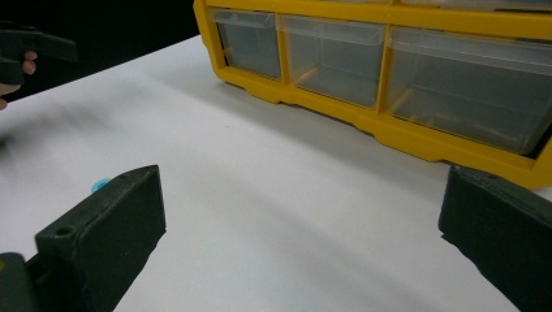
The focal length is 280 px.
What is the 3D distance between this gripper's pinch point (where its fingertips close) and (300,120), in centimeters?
21.4

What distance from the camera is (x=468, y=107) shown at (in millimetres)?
214

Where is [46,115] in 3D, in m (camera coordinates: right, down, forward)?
(-0.337, -0.060, 0.413)

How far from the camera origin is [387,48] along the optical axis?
0.744 feet

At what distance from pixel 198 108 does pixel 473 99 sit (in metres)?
0.30

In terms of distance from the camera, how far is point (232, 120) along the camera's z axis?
33.9 centimetres

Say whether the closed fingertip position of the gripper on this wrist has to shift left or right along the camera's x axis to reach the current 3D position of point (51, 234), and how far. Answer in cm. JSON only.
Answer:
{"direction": "left", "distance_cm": 5.4}

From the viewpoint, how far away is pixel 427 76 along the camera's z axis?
22.2cm

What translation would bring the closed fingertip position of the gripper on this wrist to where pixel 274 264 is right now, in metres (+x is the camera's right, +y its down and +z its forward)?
(-0.010, 0.066, 0.076)

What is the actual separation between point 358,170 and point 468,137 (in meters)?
0.09

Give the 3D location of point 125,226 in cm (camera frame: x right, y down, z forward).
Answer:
(-3.8, 1.8, 7.2)

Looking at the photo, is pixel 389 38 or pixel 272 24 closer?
pixel 389 38

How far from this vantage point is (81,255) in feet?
0.19

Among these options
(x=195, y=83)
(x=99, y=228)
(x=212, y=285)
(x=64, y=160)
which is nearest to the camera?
(x=99, y=228)

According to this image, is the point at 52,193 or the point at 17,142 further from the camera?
the point at 17,142

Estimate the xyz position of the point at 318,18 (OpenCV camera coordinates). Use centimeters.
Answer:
(3.9, -12.4, 25.6)

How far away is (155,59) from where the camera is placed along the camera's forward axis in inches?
21.87

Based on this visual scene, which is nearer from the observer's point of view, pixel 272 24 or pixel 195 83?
pixel 272 24

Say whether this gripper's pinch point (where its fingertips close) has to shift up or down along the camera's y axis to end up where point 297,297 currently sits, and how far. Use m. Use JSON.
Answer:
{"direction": "down", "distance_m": 0.079}

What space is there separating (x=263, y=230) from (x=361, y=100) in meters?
0.16

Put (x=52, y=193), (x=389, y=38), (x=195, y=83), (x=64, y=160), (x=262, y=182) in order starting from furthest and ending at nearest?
(x=195, y=83) > (x=64, y=160) > (x=52, y=193) > (x=262, y=182) > (x=389, y=38)

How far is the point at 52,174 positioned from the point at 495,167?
40.9 centimetres

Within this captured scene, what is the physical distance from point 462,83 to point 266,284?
0.655 ft

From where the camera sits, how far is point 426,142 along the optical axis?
9.31 inches

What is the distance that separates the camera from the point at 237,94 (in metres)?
0.39

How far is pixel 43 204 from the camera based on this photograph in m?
0.26

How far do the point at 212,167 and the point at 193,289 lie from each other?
120 millimetres
